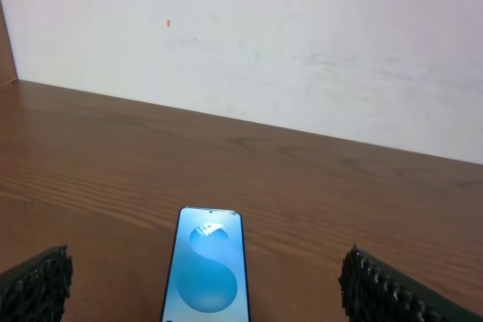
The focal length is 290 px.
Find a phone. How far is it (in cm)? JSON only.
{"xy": [205, 298], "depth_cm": 25.5}
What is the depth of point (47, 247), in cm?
29.0
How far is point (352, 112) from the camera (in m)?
0.57
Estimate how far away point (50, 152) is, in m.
0.43
